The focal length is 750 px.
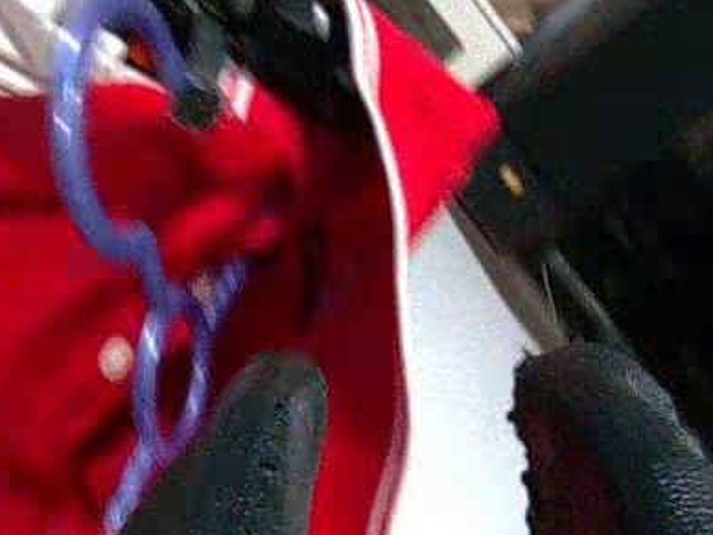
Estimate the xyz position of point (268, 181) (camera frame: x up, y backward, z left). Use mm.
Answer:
(26, -230, 27)

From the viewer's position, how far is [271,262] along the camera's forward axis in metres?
0.24

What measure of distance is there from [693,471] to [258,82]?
188 mm

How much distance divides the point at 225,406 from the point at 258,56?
0.16 meters

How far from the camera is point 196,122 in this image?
191 mm

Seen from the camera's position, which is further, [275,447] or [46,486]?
[46,486]

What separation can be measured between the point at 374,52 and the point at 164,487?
16.9 centimetres

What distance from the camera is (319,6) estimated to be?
0.22 m

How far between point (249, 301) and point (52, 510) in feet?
0.27

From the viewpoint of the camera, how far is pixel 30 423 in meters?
0.21

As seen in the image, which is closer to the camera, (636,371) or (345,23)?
(636,371)

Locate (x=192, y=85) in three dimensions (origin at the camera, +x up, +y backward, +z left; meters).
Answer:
(0.044, -0.186, 0.040)

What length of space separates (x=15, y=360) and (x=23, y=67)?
0.590 feet

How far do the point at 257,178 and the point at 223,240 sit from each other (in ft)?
0.07

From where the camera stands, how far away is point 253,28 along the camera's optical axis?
0.716 ft

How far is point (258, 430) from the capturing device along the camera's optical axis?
74 millimetres

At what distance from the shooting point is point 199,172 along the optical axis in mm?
226

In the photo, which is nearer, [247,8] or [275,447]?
[275,447]

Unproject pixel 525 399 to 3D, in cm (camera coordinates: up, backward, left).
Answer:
(-1.7, -9.5, -2.2)

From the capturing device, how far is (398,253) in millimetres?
192

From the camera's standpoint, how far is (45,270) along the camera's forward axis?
22.6 cm
